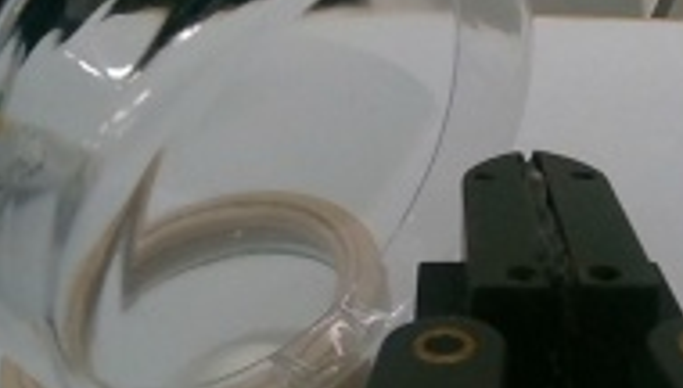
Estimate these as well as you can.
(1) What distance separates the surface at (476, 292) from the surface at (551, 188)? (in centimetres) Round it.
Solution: about 3 centimetres
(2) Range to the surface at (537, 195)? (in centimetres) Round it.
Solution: about 11 centimetres
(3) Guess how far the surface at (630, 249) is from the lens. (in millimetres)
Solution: about 84 millimetres
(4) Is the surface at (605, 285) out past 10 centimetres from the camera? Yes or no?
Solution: no
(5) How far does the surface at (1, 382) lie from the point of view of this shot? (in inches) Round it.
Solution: about 7 inches
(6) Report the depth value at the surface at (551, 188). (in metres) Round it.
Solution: about 0.11 metres
